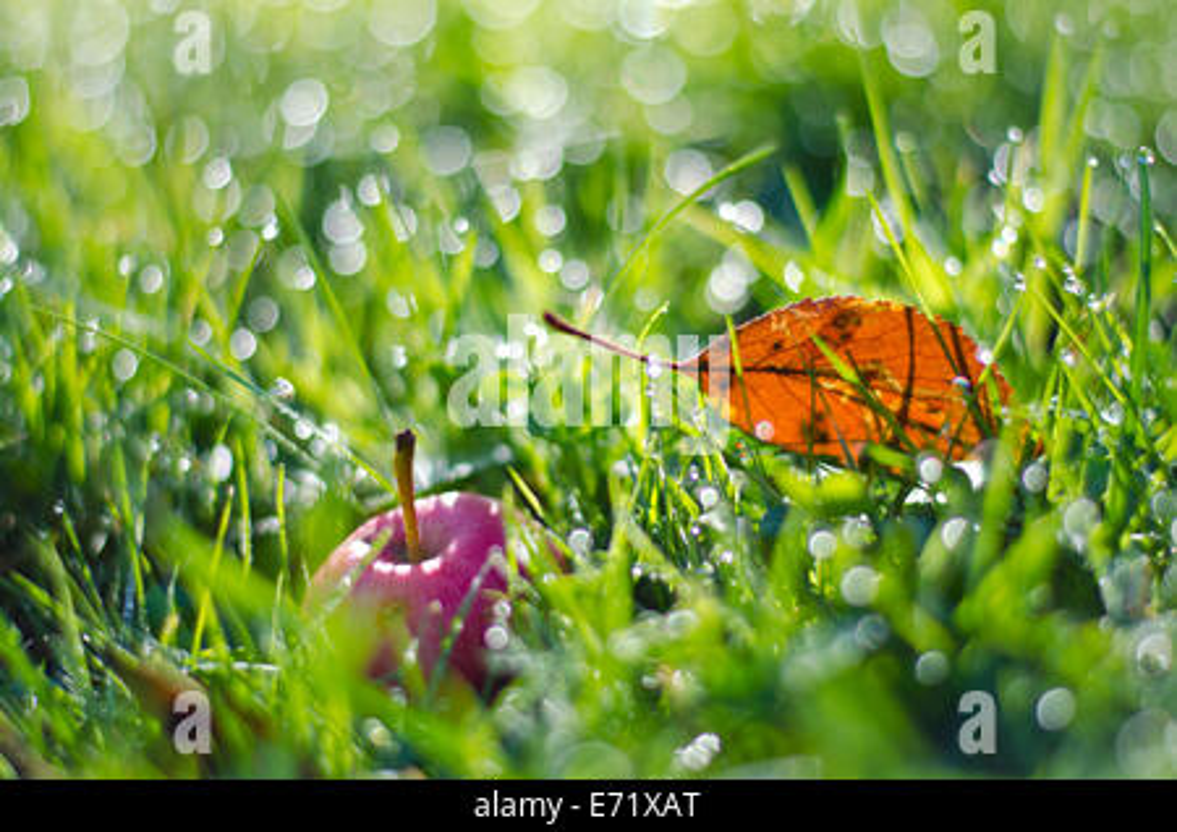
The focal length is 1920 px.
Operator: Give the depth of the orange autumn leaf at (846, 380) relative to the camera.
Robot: 359 millimetres
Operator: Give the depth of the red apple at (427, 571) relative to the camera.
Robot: 333 millimetres
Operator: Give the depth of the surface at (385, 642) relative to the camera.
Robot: 329 millimetres
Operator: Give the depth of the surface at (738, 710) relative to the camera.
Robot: 305 millimetres
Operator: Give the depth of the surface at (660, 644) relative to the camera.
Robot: 314 millimetres
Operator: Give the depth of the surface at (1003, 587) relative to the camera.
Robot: 310 millimetres
